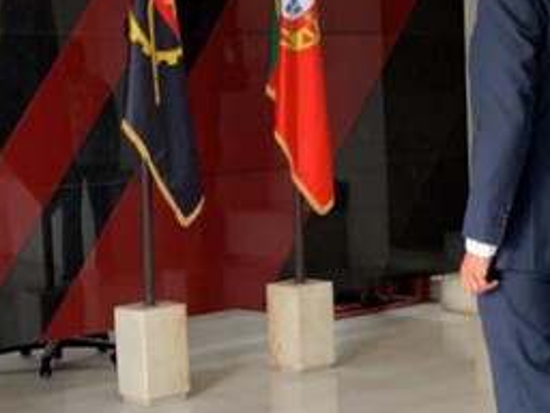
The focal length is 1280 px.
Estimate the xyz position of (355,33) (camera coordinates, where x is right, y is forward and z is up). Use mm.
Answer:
(435, 7050, 940)

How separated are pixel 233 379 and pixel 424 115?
92.1 inches

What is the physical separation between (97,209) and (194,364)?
34.0 inches

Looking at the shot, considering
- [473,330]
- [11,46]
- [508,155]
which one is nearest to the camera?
[508,155]

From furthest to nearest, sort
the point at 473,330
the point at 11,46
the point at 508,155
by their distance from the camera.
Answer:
the point at 473,330, the point at 11,46, the point at 508,155

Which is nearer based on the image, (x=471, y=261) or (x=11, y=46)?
(x=471, y=261)

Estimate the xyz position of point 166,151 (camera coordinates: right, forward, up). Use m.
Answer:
(-0.46, 5.37, 0.23)

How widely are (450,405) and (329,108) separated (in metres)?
2.38

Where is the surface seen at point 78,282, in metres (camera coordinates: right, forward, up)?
(-0.93, 6.00, -0.36)

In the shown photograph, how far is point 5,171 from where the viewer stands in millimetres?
5677

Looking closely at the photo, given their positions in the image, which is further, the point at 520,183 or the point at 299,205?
the point at 299,205

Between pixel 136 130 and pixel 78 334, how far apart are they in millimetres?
1247

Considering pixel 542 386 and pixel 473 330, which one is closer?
pixel 542 386

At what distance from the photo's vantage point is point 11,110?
5674mm

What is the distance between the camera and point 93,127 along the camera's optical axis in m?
5.97

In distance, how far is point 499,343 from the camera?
2.80 meters

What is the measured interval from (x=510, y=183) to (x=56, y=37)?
3.54m

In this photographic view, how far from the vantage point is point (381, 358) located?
6.06 metres

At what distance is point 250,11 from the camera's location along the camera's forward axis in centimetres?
662

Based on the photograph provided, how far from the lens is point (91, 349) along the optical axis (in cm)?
647

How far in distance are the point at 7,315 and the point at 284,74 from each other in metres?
1.66

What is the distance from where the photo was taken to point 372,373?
5728 mm

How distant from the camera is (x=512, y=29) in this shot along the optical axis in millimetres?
2647
